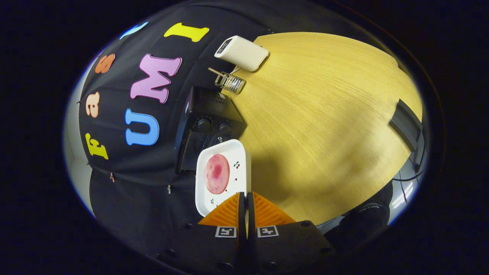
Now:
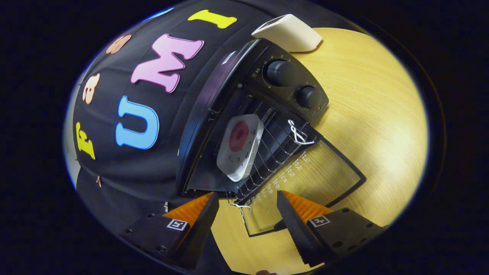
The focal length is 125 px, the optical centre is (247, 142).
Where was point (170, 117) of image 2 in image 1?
[167, 120]
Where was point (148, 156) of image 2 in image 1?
[152, 150]
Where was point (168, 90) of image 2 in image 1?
[161, 101]
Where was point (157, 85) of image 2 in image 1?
[153, 98]
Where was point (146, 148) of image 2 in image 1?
[150, 144]
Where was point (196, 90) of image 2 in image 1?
[183, 99]
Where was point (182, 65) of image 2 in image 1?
[169, 81]
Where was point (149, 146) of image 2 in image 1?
[153, 142]
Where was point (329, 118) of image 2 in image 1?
[247, 131]
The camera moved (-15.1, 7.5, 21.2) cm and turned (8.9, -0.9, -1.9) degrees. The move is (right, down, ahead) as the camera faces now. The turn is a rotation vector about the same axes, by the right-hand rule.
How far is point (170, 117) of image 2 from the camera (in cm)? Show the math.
Match in image 1: (167, 120)
Lens distortion: too large to triangulate
Depth ≈ 56.3 cm
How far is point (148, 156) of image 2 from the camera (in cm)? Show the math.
Match in image 1: (152, 150)
Lens distortion: too large to triangulate
Depth ≈ 60.0 cm
